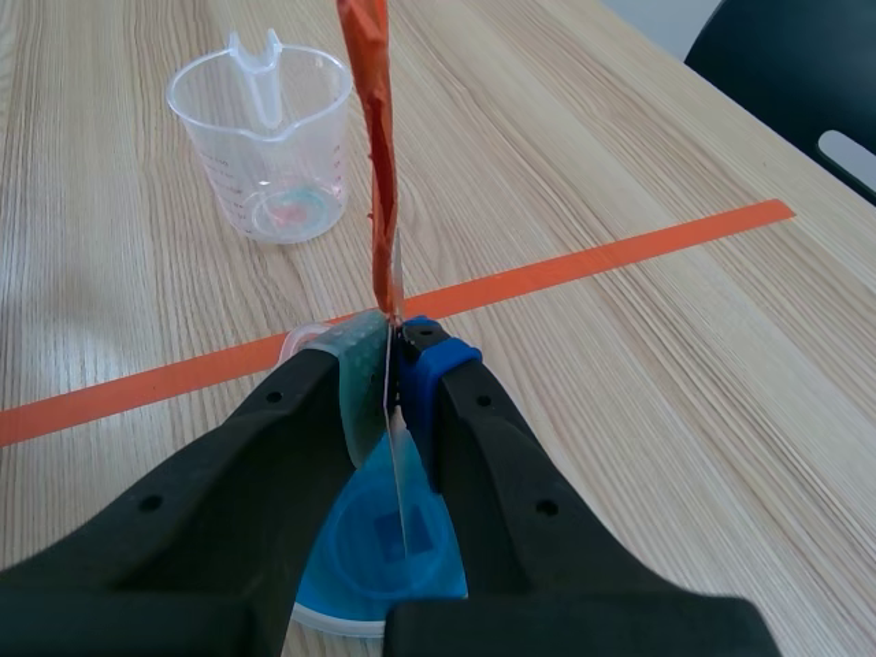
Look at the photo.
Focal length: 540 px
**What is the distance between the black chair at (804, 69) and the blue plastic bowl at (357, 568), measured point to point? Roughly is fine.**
About 63 cm

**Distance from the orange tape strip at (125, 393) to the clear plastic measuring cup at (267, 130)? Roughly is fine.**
About 17 cm

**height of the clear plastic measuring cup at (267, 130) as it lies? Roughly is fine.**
About 9 cm

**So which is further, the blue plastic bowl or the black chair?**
The black chair

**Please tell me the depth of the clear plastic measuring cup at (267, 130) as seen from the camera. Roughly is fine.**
About 33 cm

